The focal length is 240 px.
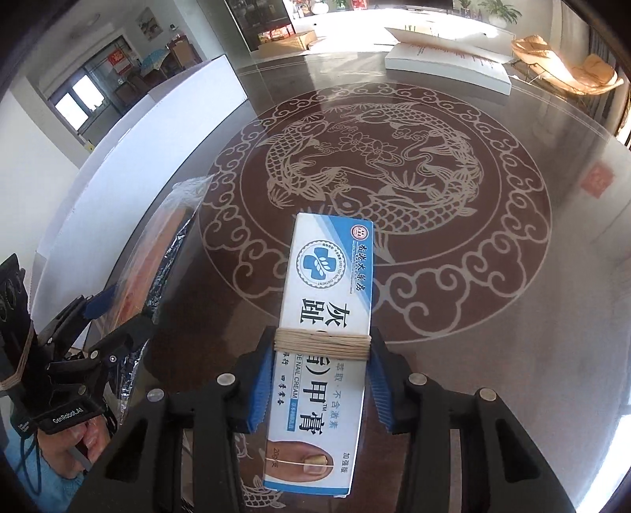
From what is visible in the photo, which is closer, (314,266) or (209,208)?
(314,266)

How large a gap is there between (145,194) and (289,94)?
0.836 feet

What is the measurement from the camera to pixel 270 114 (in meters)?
0.279

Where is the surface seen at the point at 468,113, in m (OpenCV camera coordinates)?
(0.174, -0.183, 0.200)

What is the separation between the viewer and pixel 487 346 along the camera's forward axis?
0.118 meters

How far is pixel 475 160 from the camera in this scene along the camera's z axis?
6.76 inches

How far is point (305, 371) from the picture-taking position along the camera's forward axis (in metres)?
0.099

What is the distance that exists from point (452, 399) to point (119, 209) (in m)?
0.365

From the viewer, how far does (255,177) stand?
22.5 centimetres

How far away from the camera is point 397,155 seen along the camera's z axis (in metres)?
0.192

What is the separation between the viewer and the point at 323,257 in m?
0.118

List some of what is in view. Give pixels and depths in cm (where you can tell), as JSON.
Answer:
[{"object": "glass-topped table", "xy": [493, 244]}, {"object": "nail cream box", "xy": [322, 347], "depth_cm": 10.3}]

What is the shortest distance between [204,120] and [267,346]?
0.353 metres

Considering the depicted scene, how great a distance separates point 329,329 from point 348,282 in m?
0.024

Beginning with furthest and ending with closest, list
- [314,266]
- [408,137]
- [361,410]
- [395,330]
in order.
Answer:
1. [408,137]
2. [395,330]
3. [314,266]
4. [361,410]

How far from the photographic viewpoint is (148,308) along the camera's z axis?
132mm

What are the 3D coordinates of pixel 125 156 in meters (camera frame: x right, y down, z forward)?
(-0.242, -0.142, 0.204)

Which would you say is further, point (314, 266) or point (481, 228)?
point (481, 228)
